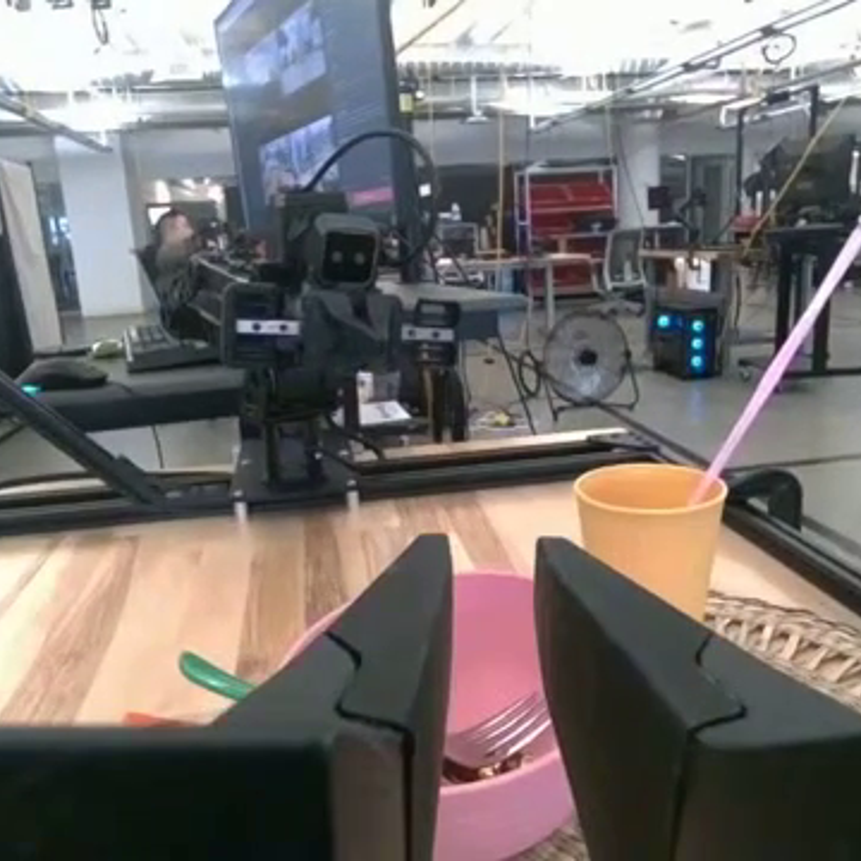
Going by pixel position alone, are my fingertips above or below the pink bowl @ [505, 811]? above
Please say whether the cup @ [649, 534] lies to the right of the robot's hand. yep
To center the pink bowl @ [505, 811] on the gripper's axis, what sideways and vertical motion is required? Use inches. 0.8 in to the right, then 6.8 in down
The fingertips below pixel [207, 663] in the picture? nope
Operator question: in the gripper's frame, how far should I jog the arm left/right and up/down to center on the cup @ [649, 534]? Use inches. 4.1 in to the right, then 5.2 in down
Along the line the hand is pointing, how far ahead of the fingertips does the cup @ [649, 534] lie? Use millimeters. 258 mm
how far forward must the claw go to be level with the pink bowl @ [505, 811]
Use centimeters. 12.1 cm
